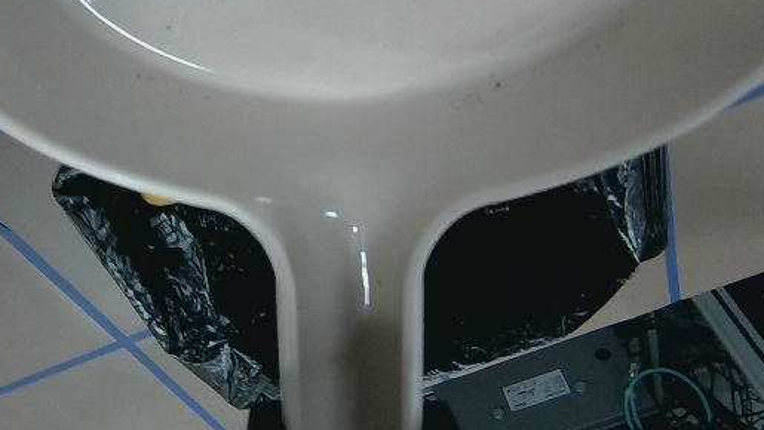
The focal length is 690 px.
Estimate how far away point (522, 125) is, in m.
0.160
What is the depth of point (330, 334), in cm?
14.3
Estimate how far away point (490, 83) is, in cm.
17.9
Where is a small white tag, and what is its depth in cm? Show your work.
Location: (545, 387)
Edge pixels: (507, 400), (564, 381)
Size in the image = √((564 - 507)² + (400 - 381)²) = 60 px
Actual size ≈ 13.1 cm
Depth = focal length · actual size / size in the image = 690 · 13.1 / 60 = 150.7 cm
